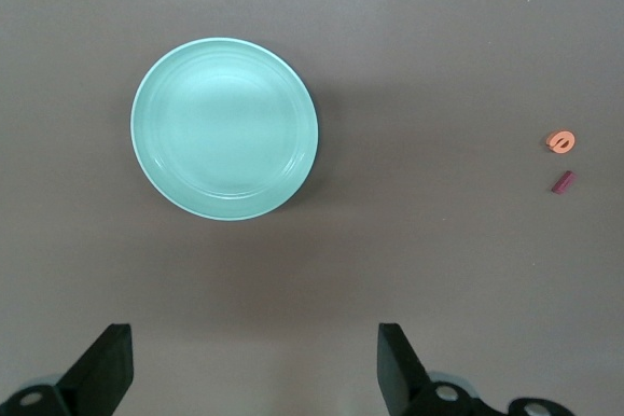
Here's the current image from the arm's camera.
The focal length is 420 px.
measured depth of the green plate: 45.7 centimetres
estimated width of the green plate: 19.6 centimetres
